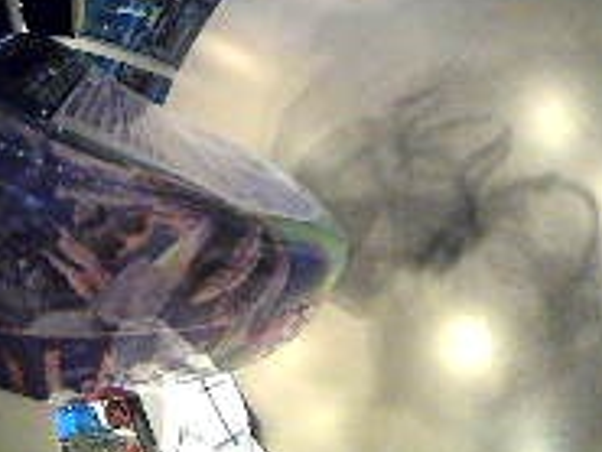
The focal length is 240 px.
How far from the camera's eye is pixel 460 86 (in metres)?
0.11

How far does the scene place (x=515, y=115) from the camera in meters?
0.09

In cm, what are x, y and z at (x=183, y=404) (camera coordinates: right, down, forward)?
(-14.5, 21.6, 23.8)

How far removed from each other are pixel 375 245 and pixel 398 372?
0.07 meters

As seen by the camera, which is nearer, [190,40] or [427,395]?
[427,395]

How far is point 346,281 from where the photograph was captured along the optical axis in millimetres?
149

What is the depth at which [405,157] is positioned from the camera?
0.433ft

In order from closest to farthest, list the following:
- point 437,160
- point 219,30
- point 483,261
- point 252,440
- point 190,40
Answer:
point 483,261
point 437,160
point 252,440
point 219,30
point 190,40

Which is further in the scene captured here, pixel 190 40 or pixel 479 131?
pixel 190 40

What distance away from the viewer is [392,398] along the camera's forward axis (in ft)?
0.39

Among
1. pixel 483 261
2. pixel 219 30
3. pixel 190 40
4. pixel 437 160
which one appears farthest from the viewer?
pixel 190 40

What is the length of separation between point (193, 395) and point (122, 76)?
12.224 ft

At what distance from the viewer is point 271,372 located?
18.6 cm

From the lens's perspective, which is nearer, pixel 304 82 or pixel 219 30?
pixel 304 82

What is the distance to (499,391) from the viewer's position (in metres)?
0.08

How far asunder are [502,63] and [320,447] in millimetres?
284

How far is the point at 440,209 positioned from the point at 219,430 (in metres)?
0.28

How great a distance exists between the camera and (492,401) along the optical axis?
0.265ft

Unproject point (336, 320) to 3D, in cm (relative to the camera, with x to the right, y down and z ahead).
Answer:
(2.3, 6.1, 15.0)

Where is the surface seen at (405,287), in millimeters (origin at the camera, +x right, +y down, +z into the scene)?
(56, 34, 123)

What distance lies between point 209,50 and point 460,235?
19.33 inches

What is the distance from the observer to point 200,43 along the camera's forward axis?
0.42 metres

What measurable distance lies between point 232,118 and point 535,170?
288mm
